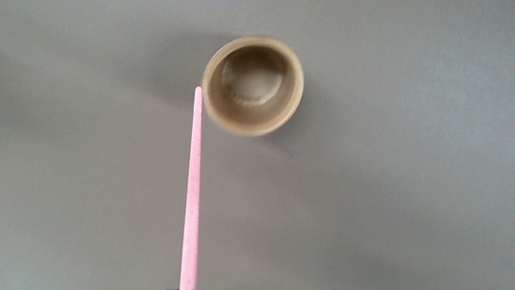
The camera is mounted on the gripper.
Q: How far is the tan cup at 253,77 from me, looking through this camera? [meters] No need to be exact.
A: ~0.41 meters
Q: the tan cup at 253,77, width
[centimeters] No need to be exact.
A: ~8 centimeters
